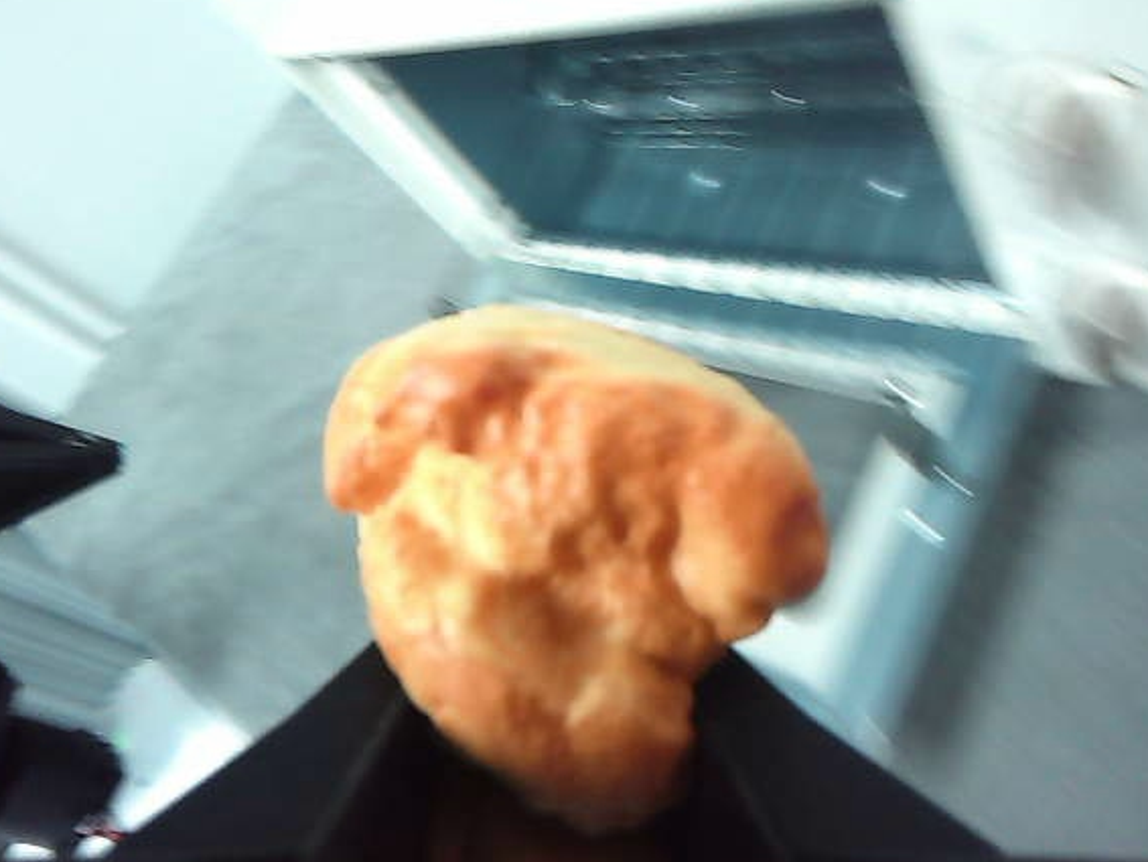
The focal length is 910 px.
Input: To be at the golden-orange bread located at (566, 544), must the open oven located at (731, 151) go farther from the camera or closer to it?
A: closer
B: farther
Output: A
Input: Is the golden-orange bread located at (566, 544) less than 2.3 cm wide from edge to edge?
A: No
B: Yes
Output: A
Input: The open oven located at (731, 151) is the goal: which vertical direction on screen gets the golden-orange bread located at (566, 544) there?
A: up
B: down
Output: A
